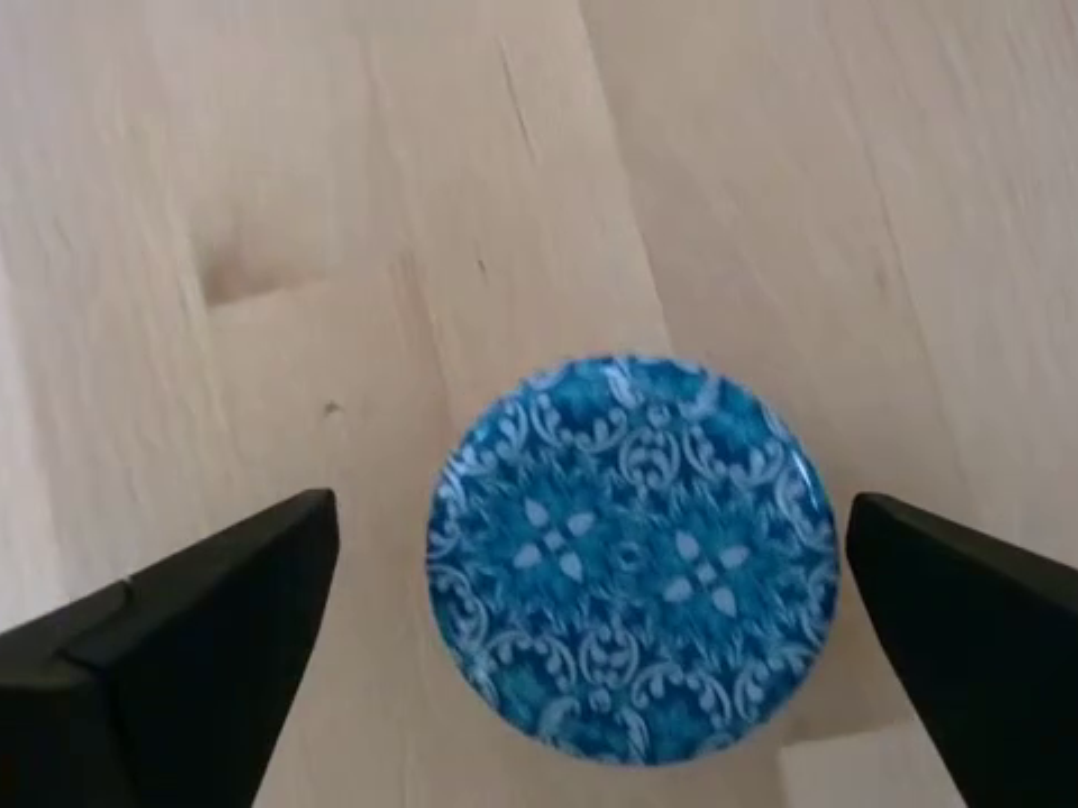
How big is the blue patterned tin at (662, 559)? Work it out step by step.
Actual size ≈ 5.9 cm
Opposite edges: (427, 559), (838, 559)
Size in pixels = 838 − 427 = 411 px
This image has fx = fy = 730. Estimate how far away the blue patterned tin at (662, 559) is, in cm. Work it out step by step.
Depth = focal length × actual size / size in pixels = 730 × 5.9 / 411 = 10.5 cm
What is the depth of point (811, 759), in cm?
13.8
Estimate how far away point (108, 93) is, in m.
0.162
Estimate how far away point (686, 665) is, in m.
0.102
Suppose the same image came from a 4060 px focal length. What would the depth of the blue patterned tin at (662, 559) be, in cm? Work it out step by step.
Depth = focal length × actual size / size in pixels = 4060 × 5.9 / 411 = 58.3 cm
